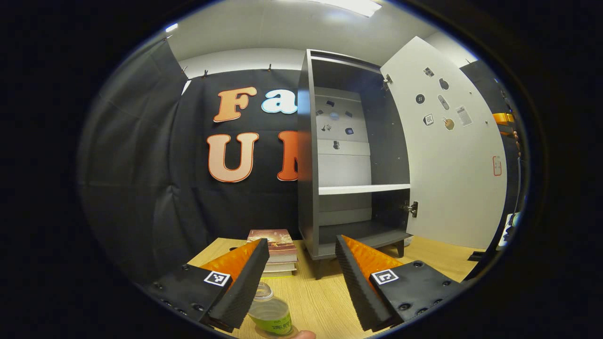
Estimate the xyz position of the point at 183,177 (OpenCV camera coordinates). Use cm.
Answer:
(-68.8, 4.5, 69.2)

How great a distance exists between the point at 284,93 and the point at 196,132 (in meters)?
0.631

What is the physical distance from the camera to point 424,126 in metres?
0.341

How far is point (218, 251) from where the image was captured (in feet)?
1.748

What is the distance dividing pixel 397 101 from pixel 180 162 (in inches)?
45.09

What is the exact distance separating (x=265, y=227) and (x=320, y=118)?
0.719 m

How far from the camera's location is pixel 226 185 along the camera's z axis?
2.473 ft

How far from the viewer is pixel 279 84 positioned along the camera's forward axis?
867mm

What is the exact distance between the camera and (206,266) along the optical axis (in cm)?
7.3

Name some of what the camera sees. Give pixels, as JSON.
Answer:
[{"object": "table", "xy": [325, 302]}, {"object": "grey cabinet", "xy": [306, 189]}, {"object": "tan coaster", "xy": [293, 331]}, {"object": "clear bottle", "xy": [270, 313]}]

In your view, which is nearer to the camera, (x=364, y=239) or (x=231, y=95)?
(x=364, y=239)

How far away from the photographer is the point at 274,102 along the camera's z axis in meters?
0.829

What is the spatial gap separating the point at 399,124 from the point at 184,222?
1.212 metres

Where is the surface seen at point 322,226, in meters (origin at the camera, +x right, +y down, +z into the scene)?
(0.095, 0.269, 0.596)

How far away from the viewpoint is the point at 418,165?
38.3 cm

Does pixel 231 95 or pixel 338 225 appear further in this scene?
pixel 231 95

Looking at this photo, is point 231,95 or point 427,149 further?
point 231,95

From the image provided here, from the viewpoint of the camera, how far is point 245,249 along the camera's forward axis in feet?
0.369
